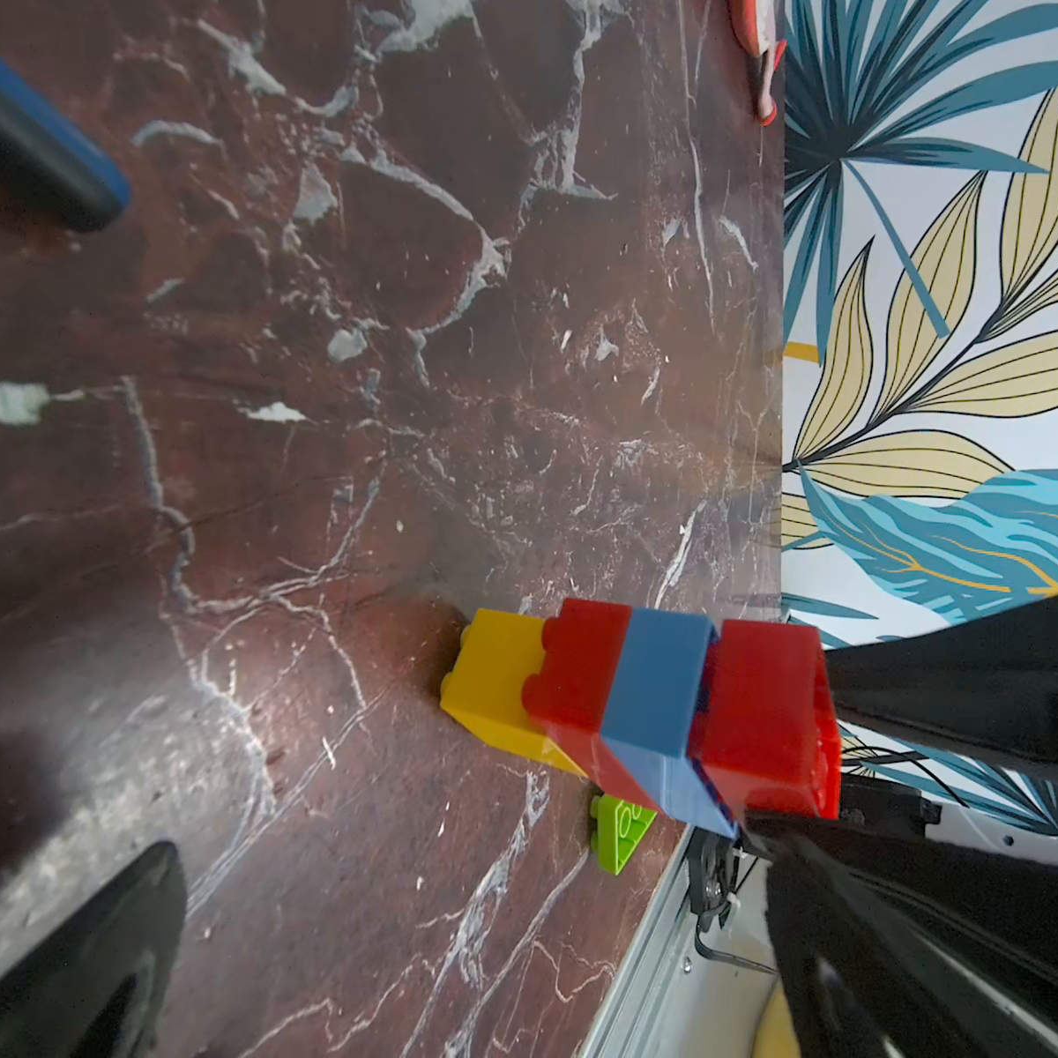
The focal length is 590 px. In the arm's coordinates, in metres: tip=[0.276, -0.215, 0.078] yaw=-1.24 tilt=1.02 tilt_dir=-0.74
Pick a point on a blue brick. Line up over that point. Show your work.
Blue brick: at (651, 699)
Spot straight below the gripper: (243, 764)
Offset right in the image ≈ 0.053 m
Offset up in the image ≈ 0.012 m
Image right, in the arm's axes = (cos(yaw), sin(yaw)) = (cos(-1.24), sin(-1.24)) = (0.325, -0.946)
Image up, in the arm's axes = (-sin(yaw), cos(yaw)) = (0.946, 0.325)
Move = offset right · image right + offset up · image up = 0.053 · (0.325, -0.946) + 0.012 · (0.946, 0.325) = (0.029, -0.046) m
New position = tip + move = (0.276, -0.215) + (0.029, -0.046) = (0.305, -0.261) m
Distance to move = √(0.029² + (-0.046)²) = 0.054 m
Lined up before the move (within 0.02 m)? 0.054 ≥ 0.02, so no
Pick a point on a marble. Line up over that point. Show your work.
Marble: at (81, 516)
Spot straight below the gripper: (243, 764)
Offset right in the image ≈ -0.031 m
Offset up in the image ≈ 0.053 m
Image right, in the arm's axes = (cos(yaw), sin(yaw)) = (cos(-1.24), sin(-1.24)) = (0.325, -0.946)
Image up, in the arm's axes = (-sin(yaw), cos(yaw)) = (0.946, 0.325)
Move = offset right · image right + offset up · image up = -0.031 · (0.325, -0.946) + 0.053 · (0.946, 0.325) = (0.040, 0.047) m
New position = tip + move = (0.276, -0.215) + (0.040, 0.047) = (0.316, -0.168) m
Distance to move = √(0.040² + 0.047²) = 0.062 m
Lined up before the move (within 0.02 m)? 0.062 ≥ 0.02, so no
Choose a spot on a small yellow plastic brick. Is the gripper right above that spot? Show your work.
Small yellow plastic brick: at (504, 637)
Spot straight below the gripper: (243, 764)
Offset right in the image ≈ 0.070 m
Offset up in the image ≈ 0.017 m
Image right, in the arm's axes = (cos(yaw), sin(yaw)) = (cos(-1.24), sin(-1.24)) = (0.325, -0.946)
Image up, in the arm's axes = (-sin(yaw), cos(yaw)) = (0.946, 0.325)
Move = offset right · image right + offset up · image up = 0.070 · (0.325, -0.946) + 0.017 · (0.946, 0.325) = (0.039, -0.061) m
New position = tip + move = (0.276, -0.215) + (0.039, -0.061) = (0.315, -0.276) m
Distance to move = √(0.039² + (-0.061)²) = 0.072 m
Lined up (within 0.02 m)? 0.072 ≥ 0.02, so no
